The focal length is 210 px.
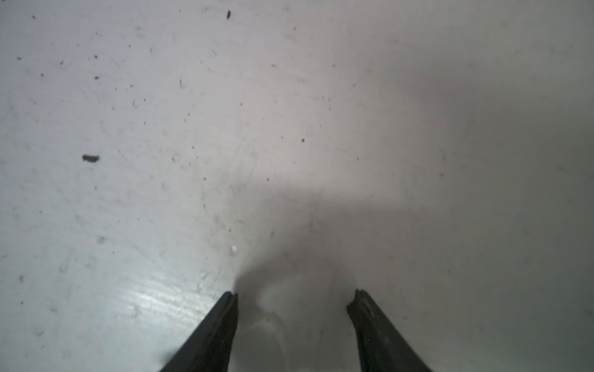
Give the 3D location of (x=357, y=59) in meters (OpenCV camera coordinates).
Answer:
(0.030, -0.056, 0.101)

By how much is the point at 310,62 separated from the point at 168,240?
104mm

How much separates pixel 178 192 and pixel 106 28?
0.082 m

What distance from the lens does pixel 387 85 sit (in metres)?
0.101

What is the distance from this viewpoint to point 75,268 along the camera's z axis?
97 mm

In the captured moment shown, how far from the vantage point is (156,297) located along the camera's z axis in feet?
0.319

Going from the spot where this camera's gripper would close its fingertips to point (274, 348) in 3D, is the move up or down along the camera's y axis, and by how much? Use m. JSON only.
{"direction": "down", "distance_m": 0.022}

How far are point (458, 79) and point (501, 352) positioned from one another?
0.123m

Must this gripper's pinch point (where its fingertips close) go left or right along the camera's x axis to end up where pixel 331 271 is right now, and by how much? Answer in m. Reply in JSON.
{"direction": "right", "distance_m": 0.018}

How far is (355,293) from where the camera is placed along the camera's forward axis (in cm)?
9.7

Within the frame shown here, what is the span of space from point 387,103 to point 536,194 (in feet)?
0.269

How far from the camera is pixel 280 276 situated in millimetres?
98

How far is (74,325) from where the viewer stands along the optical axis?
0.316 feet

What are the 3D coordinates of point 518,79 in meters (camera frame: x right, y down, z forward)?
(0.109, -0.047, 0.102)

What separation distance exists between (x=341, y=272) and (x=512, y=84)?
11.9 cm

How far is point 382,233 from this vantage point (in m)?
0.099

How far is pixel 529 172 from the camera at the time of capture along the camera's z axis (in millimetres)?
100

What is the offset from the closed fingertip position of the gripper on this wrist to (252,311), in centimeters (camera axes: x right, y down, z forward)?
(-1.9, 0.6, 0.3)

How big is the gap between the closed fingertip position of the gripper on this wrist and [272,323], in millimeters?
15

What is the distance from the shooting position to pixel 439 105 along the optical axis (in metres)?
0.101

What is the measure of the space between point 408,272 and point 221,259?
8.8 centimetres

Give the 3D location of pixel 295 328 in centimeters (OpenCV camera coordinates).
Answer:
(0.0, 6.4, 9.8)
